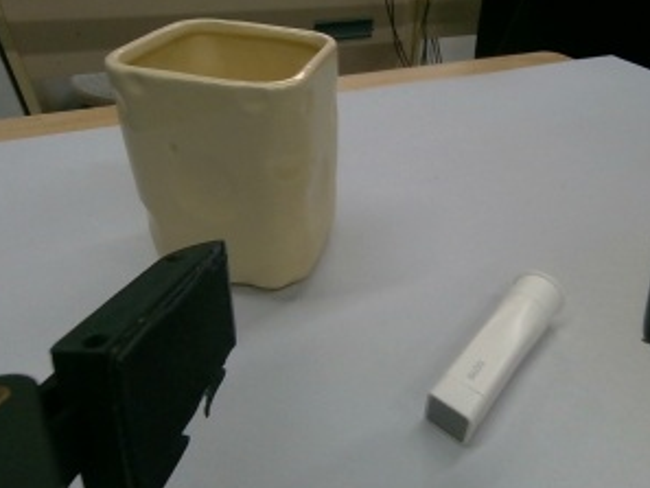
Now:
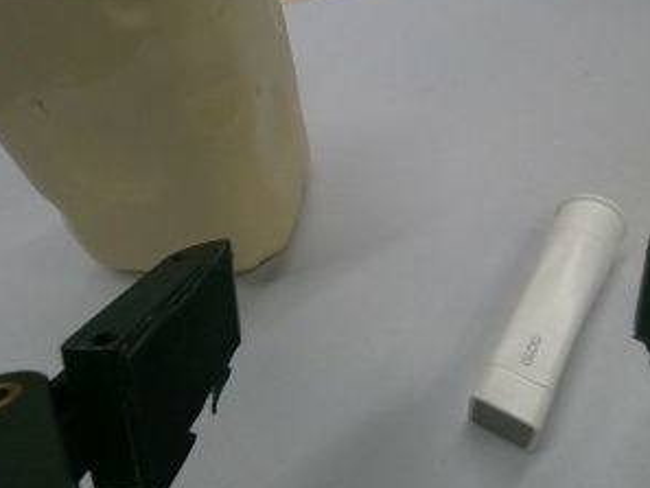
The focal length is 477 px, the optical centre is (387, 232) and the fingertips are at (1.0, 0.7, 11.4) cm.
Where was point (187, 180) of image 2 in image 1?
[253, 212]
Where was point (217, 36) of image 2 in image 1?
[300, 124]
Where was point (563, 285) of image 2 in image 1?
[509, 331]
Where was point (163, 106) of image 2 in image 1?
[253, 161]
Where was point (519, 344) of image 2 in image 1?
[467, 364]
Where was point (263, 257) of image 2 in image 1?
[289, 280]
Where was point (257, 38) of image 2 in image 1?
[321, 128]
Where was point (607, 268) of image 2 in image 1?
[544, 329]
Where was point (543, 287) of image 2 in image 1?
[493, 330]
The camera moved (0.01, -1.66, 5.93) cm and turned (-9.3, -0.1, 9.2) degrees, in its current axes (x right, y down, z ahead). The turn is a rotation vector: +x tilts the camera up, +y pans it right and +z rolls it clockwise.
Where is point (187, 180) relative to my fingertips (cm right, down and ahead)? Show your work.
Match in image 1: (253, 212)
Lens distortion: small
Without the rotation = (253, 212) rotated by (9.3, 0.1, -9.2) degrees = (244, 156)
Disparity in x = 244 - 187 = 57 px
Pixels from centre = 244 - 387 = -143 px
Depth = (focal length * move right - pixels from centre * move ahead) / disparity = (477 * 0.01 - (-143) * 5.93) / 57 = (4.77 - (-847.99)) / 57 = 852.76 / 57 = 15.0 cm
Right of the camera = (x - centre x) * depth / focal length = (187 - 387) * 15.0 / 477 = -6.3 cm
Down from the camera = (y - centre y) * depth / focal length = (180 - 232) * 15.0 / 477 = -1.6 cm
Offset = (right, down, depth) - fingertips = (-6.3, -1.6, 15.0) - (1.0, 0.7, 11.4) = (-7.3, -2.3, 3.6) cm
Is that point where the fingertips would close? no
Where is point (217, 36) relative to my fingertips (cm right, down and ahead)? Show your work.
Match in image 1: (300, 124)
Lens distortion: small
Without the rotation = (300, 124) rotated by (9.3, 0.1, -9.2) degrees = (273, 56)
Disparity in x = 273 - 217 = 56 px
Pixels from centre = 273 - 387 = -114 px
Depth = (focal length * move right - pixels from centre * move ahead) / disparity = (477 * 0.01 - (-114) * 5.93) / 56 = (4.77 - (-676.02)) / 56 = 680.79 / 56 = 12.2 cm
Right of the camera = (x - centre x) * depth / focal length = (217 - 387) * 12.2 / 477 = -4.3 cm
Down from the camera = (y - centre y) * depth / focal length = (36 - 232) * 12.2 / 477 = -5.0 cm
Offset = (right, down, depth) - fingertips = (-4.3, -5.0, 12.2) - (1.0, 0.7, 11.4) = (-5.3, -5.7, 0.8) cm
Is that point where the fingertips would close? no
